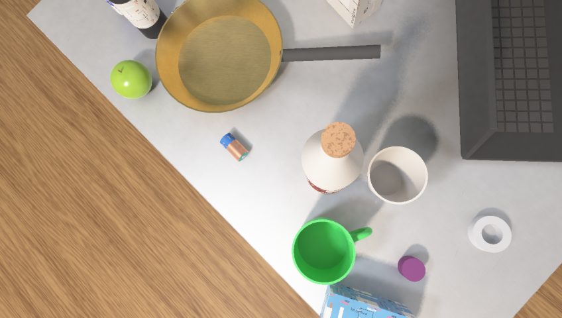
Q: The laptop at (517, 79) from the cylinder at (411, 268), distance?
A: Roughly 14.6 inches in a straight line.
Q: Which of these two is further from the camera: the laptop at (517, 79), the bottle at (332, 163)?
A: The laptop sits farther back.
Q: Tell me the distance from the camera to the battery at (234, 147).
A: Depth: 22.8 inches.
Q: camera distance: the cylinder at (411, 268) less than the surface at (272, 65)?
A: Yes.
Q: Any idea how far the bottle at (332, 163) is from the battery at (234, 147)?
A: They're about 11.0 inches apart.
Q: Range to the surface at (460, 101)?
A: It's about 21.9 inches away.
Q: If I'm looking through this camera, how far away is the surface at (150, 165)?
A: The depth is 61.0 inches.
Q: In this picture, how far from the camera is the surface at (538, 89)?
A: It's 21.7 inches away.
